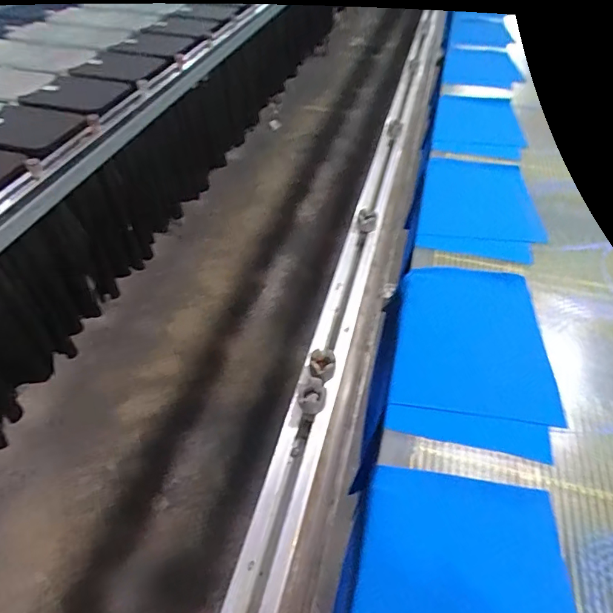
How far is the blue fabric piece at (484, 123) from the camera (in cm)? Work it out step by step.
Opposite edges: (432, 130), (526, 141)
True span ~ 23.1 cm
Span in the image = sqrt((526 - 432)**2 + (141 - 130)**2) = 95 px
Focal length ~ 470 px
Distance = focal length * true span / span in the image = 470 * 23.1 / 95 = 114.3 cm
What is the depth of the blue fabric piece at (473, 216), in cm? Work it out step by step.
Opposite edges: (418, 214), (546, 231)
True span ~ 25.8 cm
Span in the image = sqrt((546 - 418)**2 + (231 - 214)**2) = 129 px
Distance = focal length * true span / span in the image = 470 * 25.8 / 129 = 94.0 cm
